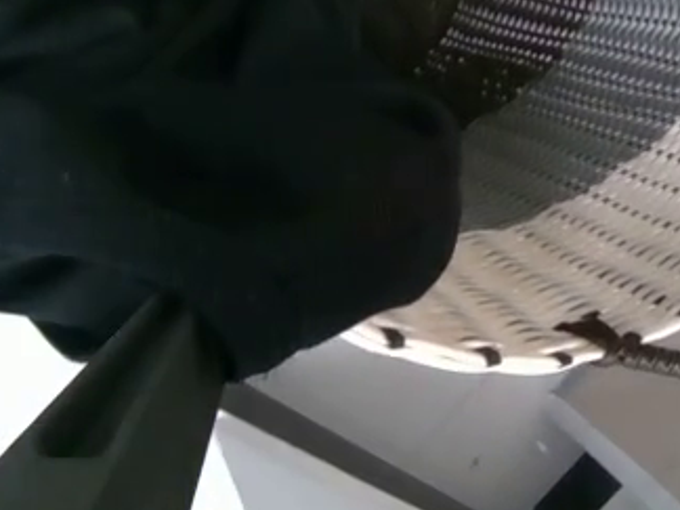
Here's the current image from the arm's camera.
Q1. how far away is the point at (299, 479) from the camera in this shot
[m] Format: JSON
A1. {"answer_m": 0.71}

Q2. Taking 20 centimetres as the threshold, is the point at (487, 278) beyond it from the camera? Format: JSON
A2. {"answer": true}

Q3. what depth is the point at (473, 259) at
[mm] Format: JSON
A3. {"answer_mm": 367}

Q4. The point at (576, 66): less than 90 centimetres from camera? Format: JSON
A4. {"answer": true}

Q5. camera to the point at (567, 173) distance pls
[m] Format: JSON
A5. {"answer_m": 0.45}

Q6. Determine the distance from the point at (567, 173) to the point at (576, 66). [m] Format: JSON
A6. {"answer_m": 0.15}

